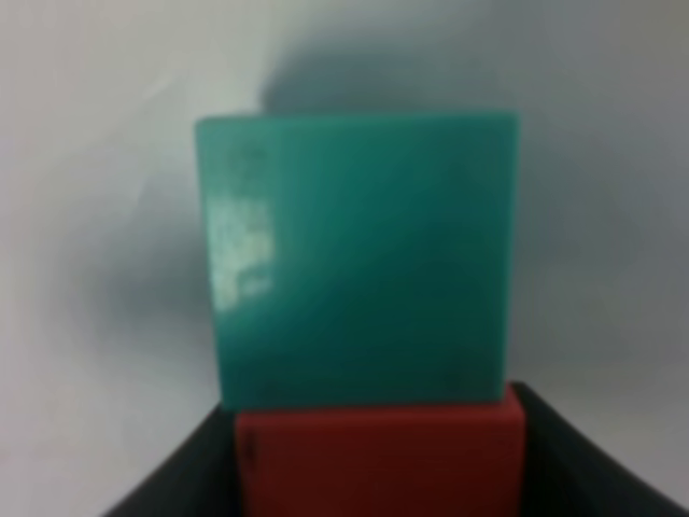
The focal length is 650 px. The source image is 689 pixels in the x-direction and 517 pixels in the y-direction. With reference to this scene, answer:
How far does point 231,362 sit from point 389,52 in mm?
62

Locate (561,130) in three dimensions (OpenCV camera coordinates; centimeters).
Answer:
(4.0, -2.4, 12.2)

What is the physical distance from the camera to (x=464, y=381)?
0.10 m

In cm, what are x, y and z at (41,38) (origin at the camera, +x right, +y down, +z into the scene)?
(-5.7, -4.1, 12.4)

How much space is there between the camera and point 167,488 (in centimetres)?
9.6

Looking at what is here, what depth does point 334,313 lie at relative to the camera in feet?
0.33

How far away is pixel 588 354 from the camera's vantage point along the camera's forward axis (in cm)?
13.3

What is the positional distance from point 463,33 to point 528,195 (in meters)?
0.03

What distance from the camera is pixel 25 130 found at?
12.9 centimetres

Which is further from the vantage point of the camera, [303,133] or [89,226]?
[89,226]

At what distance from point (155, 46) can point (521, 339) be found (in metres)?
0.09

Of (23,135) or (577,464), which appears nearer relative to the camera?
(577,464)

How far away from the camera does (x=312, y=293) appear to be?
0.10m

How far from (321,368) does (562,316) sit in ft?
0.18

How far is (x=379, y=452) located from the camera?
0.343 feet

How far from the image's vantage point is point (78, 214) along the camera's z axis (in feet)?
0.43

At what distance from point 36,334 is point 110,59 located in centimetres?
5.9

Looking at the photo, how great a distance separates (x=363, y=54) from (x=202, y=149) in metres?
0.04

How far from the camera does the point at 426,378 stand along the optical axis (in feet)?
0.34

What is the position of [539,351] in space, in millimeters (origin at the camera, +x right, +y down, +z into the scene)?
(39, 19, 133)

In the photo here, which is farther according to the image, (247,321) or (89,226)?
(89,226)
